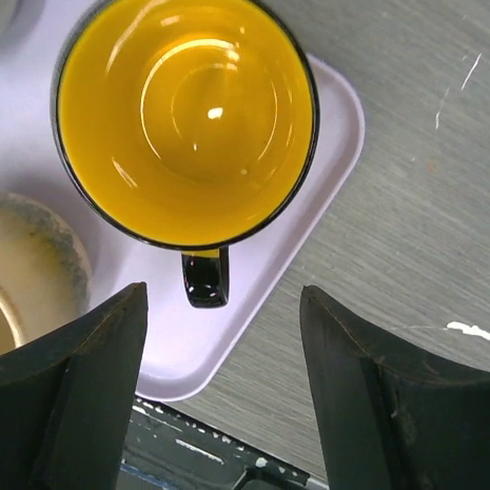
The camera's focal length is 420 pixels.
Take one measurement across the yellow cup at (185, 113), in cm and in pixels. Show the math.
Physical size ~ 8.8 cm
Edges: (85, 15), (283, 208)
Size in the image = sqrt((283 - 85)**2 + (208 - 15)**2) = 277 px
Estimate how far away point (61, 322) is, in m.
0.183
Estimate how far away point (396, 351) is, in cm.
8.3
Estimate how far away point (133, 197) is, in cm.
17.0
